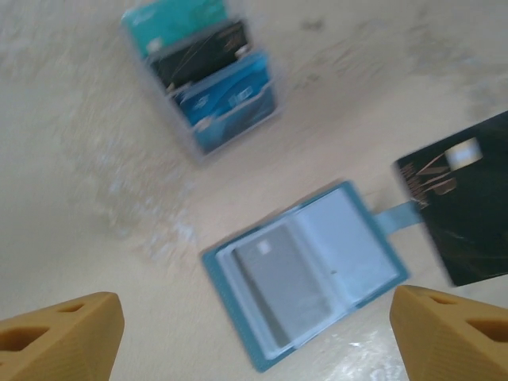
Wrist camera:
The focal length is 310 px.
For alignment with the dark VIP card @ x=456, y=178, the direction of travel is right.
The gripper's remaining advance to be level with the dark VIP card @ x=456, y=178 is 2 inches.
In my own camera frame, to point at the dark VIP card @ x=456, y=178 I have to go up.
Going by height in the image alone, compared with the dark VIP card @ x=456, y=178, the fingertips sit lower.
